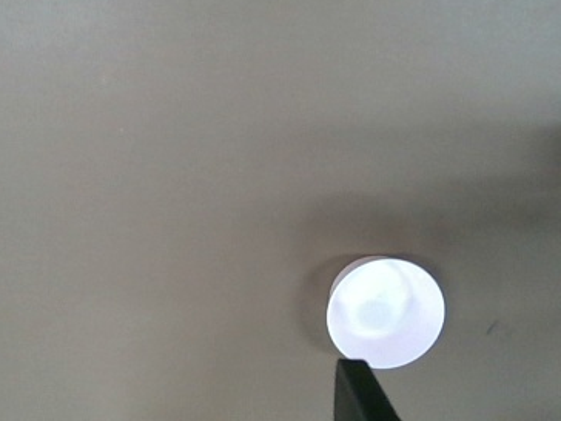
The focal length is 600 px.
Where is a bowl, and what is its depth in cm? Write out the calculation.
Pixel: (384, 313)
Opposite edges: (328, 299), (443, 327)
Size in pixels = sqrt((443 - 328)^2 + (327 - 299)^2) = 118 px
Real size: about 12.4 cm
Distance = focal length * real size / size in pixels = 600 * 12.4 / 118 = 63.1 cm
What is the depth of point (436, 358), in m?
0.659
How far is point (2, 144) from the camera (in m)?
0.622
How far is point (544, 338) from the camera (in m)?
0.652
